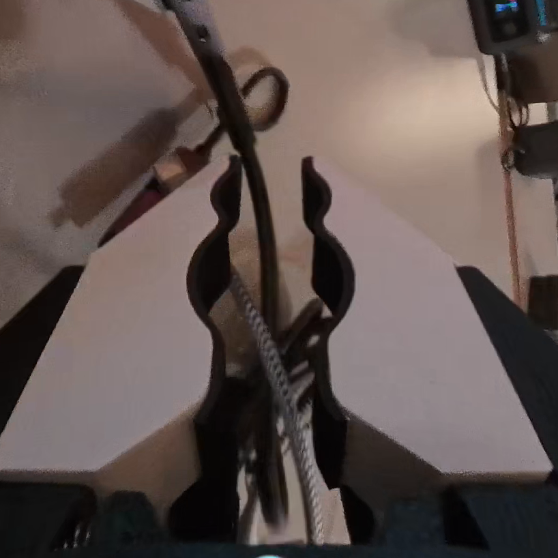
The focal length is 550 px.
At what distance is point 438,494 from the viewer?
2.62 inches

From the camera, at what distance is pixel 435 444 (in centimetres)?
7.0

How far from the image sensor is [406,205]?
34.3 cm

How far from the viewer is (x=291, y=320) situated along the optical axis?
0.824 feet

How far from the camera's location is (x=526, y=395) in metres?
0.076

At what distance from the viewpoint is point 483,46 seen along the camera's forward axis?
1.465ft

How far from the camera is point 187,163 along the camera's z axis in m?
0.189
